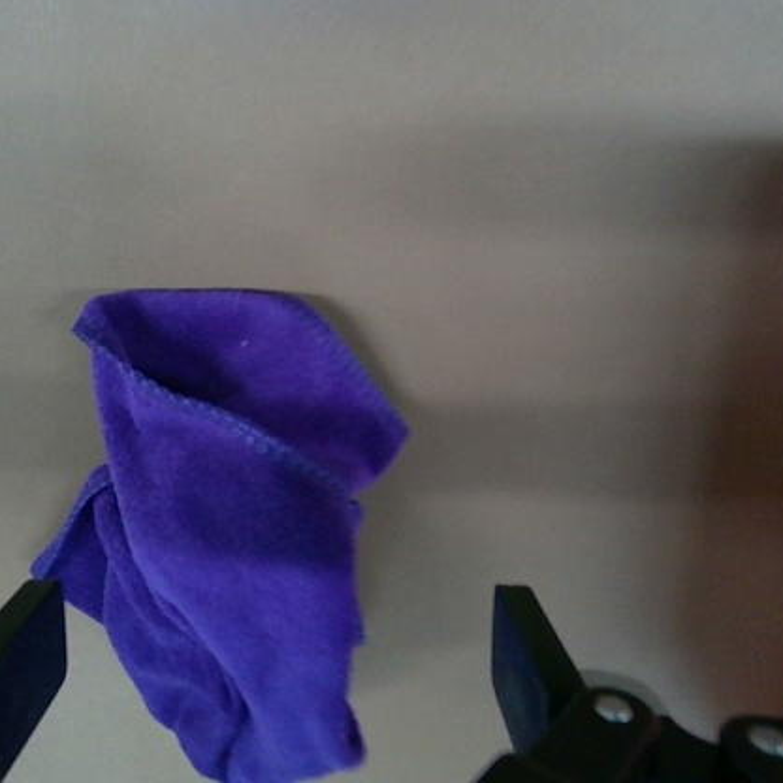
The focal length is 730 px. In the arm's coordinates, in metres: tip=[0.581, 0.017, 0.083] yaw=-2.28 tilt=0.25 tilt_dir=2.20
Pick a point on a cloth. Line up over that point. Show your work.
Cloth: pixel (238, 522)
Where the gripper would land: (297, 523)
Error right in the image ≈ -0.016 m
Error up in the image ≈ 0.000 m
Image right, in the arm's axes = (cos(yaw), sin(yaw)) = (cos(-2.28), sin(-2.28)) = (-0.651, -0.759)
Image up, in the arm's axes = (-sin(yaw), cos(yaw)) = (0.759, -0.651)
Move = error right · image right + error up · image up = -0.016 · (-0.651, -0.759) + 0.000 · (0.759, -0.651) = (0.010, 0.012) m
Target = tip + move = (0.581, 0.017) + (0.010, 0.012) = (0.591, 0.029) m
Distance to move = √(0.010² + 0.012²) = 0.016 m
Lined up before the move (within 0.02 m)? 0.016 < 0.02, so yes
